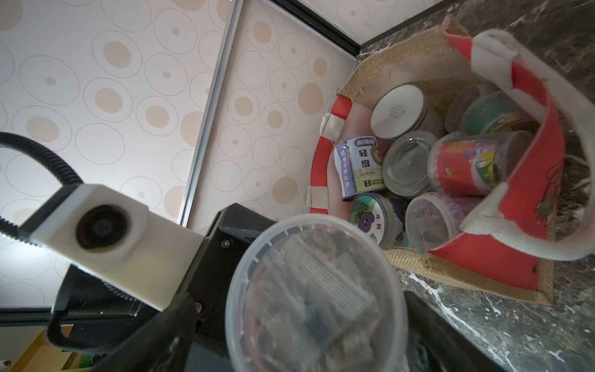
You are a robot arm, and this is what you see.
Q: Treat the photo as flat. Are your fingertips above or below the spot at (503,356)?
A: above
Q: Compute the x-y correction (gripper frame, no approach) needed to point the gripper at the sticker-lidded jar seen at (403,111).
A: 15.7 centimeters to the right, then 4.0 centimeters up
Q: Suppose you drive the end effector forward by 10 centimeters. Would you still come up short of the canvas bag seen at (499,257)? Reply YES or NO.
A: NO
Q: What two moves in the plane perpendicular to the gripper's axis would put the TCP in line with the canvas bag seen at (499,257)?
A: 18.9 centimeters to the right, then 5.6 centimeters down
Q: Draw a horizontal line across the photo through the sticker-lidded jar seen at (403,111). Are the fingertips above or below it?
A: below
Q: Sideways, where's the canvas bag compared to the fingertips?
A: 18.9 centimeters to the right
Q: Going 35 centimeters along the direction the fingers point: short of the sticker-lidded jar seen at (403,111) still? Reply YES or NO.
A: NO
